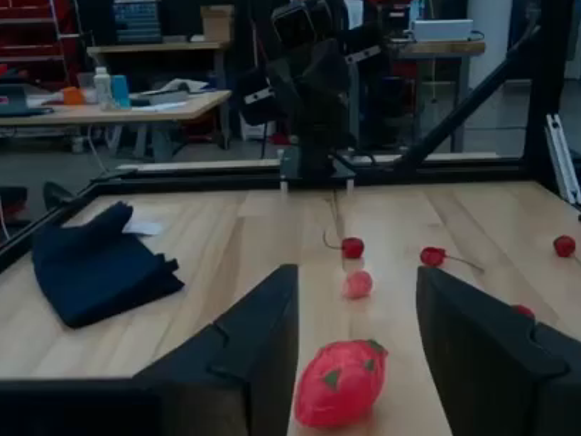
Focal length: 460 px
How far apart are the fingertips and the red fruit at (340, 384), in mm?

195 millimeters

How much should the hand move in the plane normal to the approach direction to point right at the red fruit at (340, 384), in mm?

3 millimeters right, 142 millimeters down

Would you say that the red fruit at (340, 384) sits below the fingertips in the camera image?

yes

